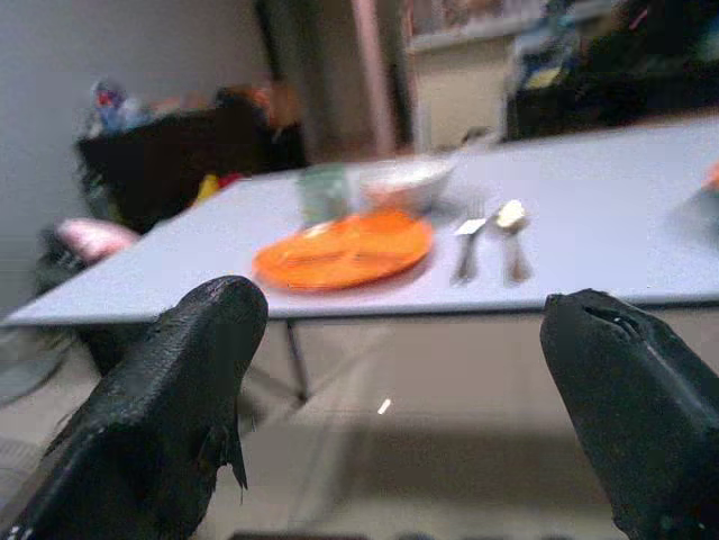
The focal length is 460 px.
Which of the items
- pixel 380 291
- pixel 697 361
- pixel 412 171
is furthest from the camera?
pixel 412 171

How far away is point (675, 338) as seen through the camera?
0.070 metres

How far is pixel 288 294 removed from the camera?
51.6 cm

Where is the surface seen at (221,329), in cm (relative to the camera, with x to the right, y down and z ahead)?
(-2.4, 1.0, 7.9)

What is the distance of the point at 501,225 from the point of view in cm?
56.6

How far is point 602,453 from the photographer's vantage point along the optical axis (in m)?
0.079

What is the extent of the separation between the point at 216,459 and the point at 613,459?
6.5 centimetres

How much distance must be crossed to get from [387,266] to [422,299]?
71mm

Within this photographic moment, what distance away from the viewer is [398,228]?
24.39 inches

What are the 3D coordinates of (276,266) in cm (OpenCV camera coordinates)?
(-10.7, -0.4, 57.1)

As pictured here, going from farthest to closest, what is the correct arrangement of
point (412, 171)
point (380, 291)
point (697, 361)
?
point (412, 171)
point (380, 291)
point (697, 361)

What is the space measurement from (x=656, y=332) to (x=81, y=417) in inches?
3.30

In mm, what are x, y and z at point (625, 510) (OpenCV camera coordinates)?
(42, 38, 73)

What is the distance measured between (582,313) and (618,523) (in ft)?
0.115

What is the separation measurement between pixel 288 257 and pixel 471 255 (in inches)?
9.04

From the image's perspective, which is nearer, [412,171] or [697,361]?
[697,361]

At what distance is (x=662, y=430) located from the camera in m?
0.065

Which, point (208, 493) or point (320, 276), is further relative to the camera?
point (320, 276)

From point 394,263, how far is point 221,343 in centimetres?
44.6

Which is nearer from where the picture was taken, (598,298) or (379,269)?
(598,298)

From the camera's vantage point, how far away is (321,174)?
2.360ft

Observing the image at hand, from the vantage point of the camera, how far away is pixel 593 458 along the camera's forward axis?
3.23 inches

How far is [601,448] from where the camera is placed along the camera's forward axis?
0.079 metres
